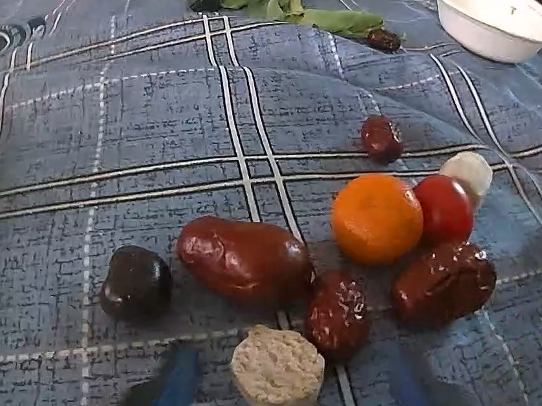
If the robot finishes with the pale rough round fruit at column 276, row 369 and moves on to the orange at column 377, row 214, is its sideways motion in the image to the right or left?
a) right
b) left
a
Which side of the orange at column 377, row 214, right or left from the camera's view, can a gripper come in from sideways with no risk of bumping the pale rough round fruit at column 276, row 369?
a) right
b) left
a
